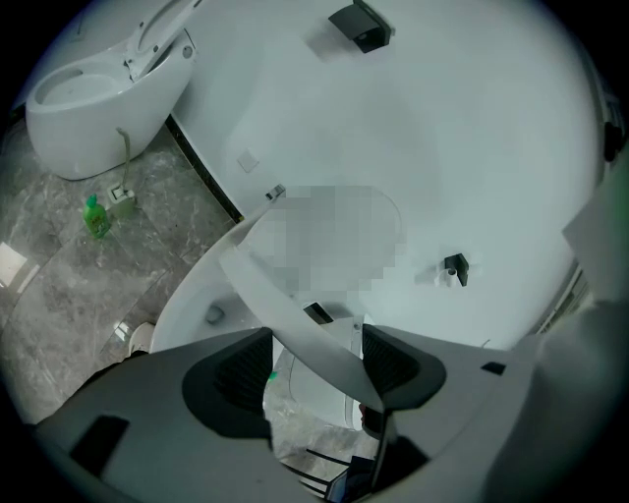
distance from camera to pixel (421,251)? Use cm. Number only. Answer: 65.8
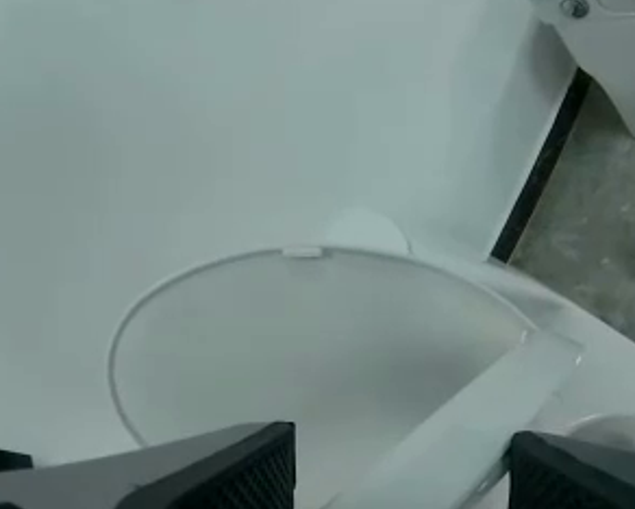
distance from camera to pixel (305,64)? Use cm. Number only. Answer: 47.6
